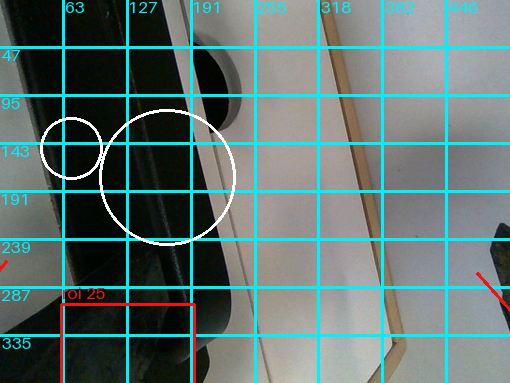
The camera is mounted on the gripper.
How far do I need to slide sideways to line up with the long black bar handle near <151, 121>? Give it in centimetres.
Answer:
4.1 centimetres left
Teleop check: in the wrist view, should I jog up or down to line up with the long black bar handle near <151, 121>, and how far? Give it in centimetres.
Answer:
3.5 centimetres up
